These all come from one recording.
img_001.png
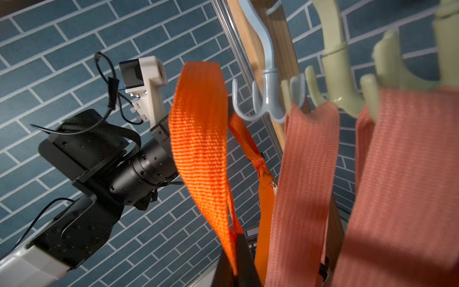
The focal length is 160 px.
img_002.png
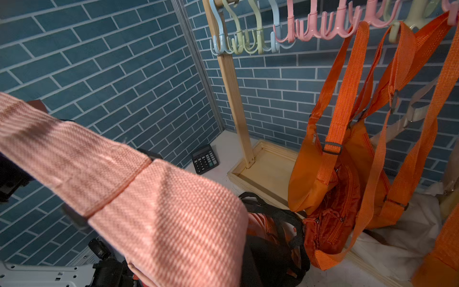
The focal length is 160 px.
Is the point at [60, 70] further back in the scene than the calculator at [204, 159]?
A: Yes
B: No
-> B
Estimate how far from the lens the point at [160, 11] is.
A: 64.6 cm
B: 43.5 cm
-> A
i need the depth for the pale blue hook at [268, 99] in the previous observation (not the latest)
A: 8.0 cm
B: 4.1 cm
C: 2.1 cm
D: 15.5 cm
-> D
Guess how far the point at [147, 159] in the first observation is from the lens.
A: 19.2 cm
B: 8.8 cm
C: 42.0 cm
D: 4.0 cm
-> A
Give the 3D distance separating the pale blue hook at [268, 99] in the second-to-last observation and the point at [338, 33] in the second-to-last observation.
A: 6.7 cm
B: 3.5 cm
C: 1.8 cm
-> A
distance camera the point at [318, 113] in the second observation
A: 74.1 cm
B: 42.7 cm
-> B
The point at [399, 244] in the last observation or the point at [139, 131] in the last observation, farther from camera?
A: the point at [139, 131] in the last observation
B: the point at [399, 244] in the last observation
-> A
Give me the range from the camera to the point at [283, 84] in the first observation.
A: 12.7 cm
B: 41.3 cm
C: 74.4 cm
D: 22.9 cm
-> A
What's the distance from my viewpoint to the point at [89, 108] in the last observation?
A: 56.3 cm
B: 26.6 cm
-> A
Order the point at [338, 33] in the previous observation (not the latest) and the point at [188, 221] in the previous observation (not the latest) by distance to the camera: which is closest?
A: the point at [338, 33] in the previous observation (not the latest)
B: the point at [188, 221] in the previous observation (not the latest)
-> A
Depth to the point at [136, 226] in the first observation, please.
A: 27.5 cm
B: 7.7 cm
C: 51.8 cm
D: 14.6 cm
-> C
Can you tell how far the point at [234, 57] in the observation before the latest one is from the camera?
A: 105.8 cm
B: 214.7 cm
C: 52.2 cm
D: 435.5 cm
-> C
